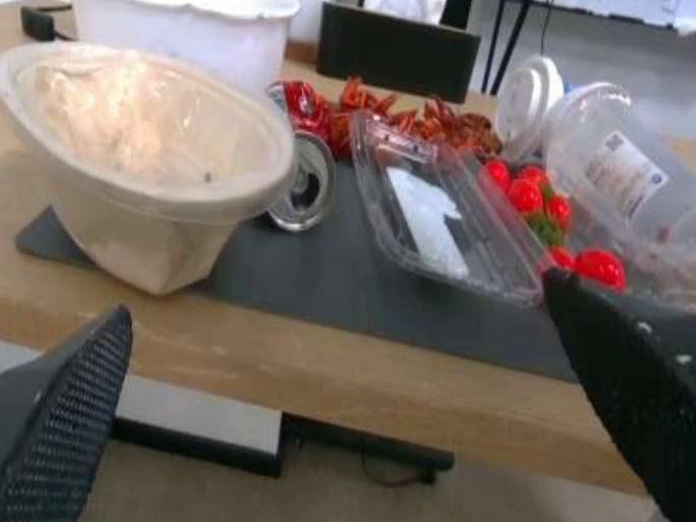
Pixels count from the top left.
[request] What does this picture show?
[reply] A wooden table with a dark mat holds used food containers, a can, a pile of crayfish-like shells and some red tomato-like items, with two black gripper fingers in the foreground.
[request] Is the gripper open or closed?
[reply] Open
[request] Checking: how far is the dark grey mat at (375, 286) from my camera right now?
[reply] 29.8 cm
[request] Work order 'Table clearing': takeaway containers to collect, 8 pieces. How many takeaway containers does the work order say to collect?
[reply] The work order says to collect 8 pieces.
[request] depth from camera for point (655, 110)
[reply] 288.2 cm
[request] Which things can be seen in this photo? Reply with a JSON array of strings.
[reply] ["beige bowl with clear lid", "white tub", "drink can", "reddish crayfish-like pile", "clear plastic tray", "red tomato-like items", "clear plastic container with label", "dark grey mat", "wooden table", "black gripper fingers"]
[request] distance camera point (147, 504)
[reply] 96.9 cm
